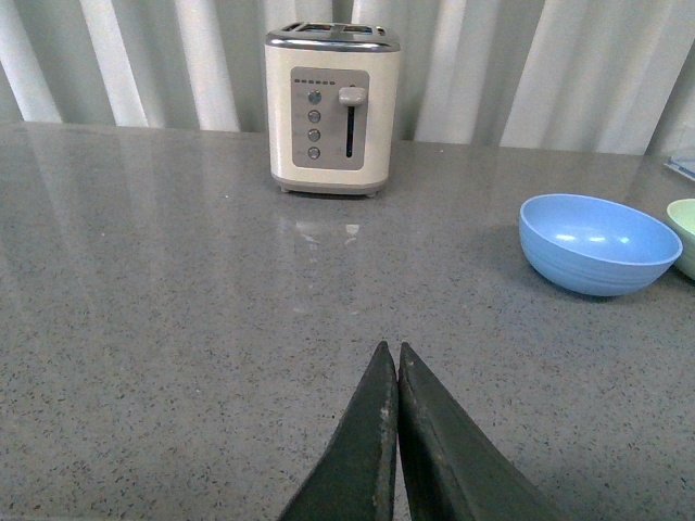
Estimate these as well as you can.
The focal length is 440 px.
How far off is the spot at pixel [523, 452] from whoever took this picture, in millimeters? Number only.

256

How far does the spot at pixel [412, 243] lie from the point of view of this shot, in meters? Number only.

0.465

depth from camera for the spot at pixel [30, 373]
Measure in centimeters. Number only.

29.0

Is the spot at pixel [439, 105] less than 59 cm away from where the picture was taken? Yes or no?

no

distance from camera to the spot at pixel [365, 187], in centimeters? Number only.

53.4

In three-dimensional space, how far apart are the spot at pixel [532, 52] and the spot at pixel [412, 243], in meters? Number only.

0.457

